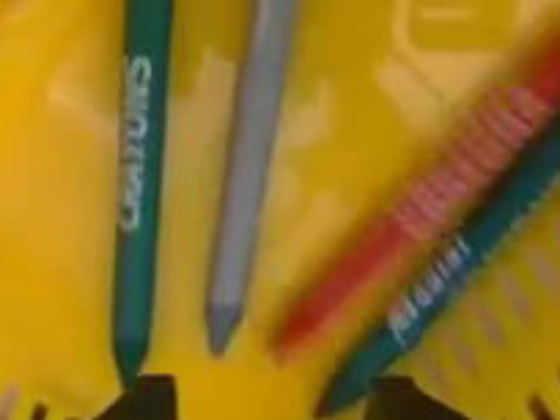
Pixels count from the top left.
Estimate the camera's range to pixel (x=281, y=78). Measure in cm. Roughly is fine. Just the number. 15
depth from camera for pixel (x=492, y=358)
Measure in cm. Roughly is fine. Just the number. 16
Now find how far pixel (x=281, y=78) is from pixel (x=492, y=358). Measure in cm. Roughly is fine. Just the number. 6
depth from camera for pixel (x=415, y=347)
Measure in cm. Roughly is fine. Just the number. 18
Pixel (x=6, y=42) is how far from the camera (cm)? Roughly is fine. Just the number. 12
